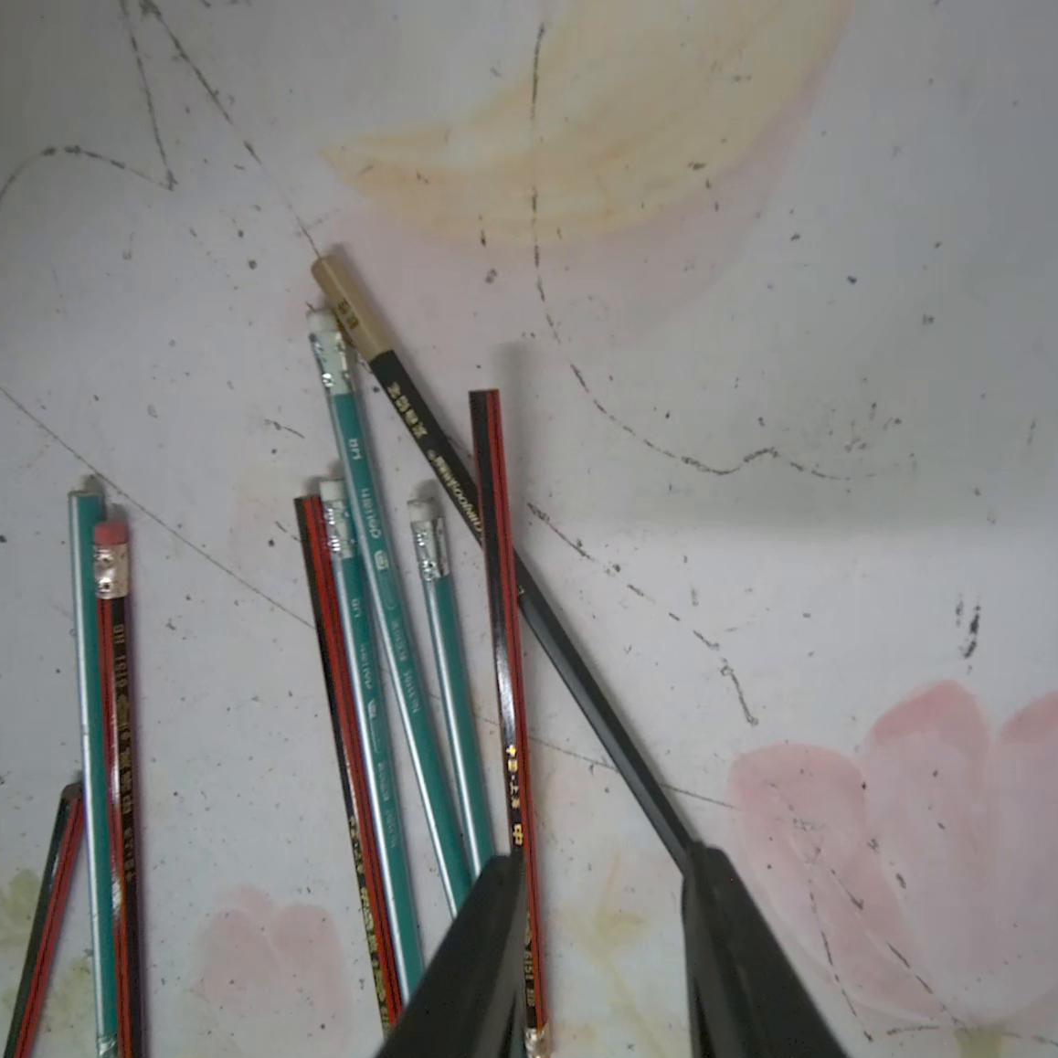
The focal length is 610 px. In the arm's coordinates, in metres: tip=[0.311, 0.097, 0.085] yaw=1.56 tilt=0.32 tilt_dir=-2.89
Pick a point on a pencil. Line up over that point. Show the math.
Pencil: pixel (488, 408)
Going straight down, the gripper lands at: (624, 693)
Error right in the picture: about -0.032 m
Error up in the picture: about 0.070 m
Picture right, in the arm's axes = (cos(yaw), sin(yaw)) = (cos(1.56), sin(1.56)) = (0.011, 1.000)
Picture up, in the arm's axes = (-sin(yaw), cos(yaw)) = (-1.000, 0.011)
Move = error right * picture right + error up * picture up = -0.032 * (0.011, 1.000) + 0.070 * (-1.000, 0.011) = (-0.070, -0.031) m
Goal = tip + move = (0.311, 0.097) + (-0.070, -0.031) = (0.241, 0.066) m
Length of the move = sqrt((-0.070)^2 + (-0.031)^2) = 0.077 m
Lined up before moving (within 0.02 m)? 0.077 >= 0.02, so no
